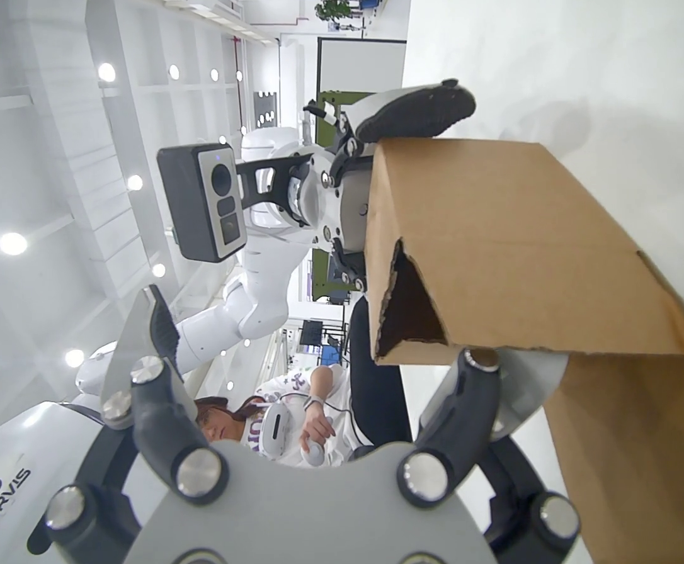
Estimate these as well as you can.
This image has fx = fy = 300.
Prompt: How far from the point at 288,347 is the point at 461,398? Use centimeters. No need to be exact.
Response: 570 centimeters.

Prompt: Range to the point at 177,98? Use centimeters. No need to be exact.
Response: 464 centimeters.

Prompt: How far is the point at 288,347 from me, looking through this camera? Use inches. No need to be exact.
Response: 219 inches.

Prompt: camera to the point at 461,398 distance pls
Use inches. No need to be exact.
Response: 3 inches.

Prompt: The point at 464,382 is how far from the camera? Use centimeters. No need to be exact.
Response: 7 centimeters.

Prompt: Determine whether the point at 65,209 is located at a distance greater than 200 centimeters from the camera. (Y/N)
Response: Y.

